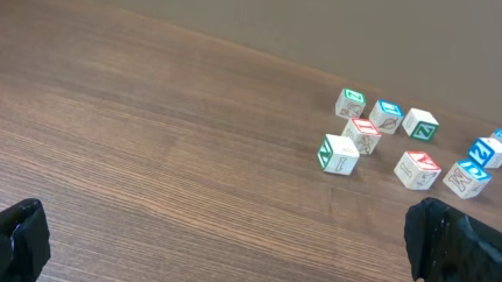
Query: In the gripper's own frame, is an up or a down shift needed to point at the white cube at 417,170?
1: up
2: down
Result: 2
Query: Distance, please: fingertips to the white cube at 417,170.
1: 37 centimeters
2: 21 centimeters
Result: 1
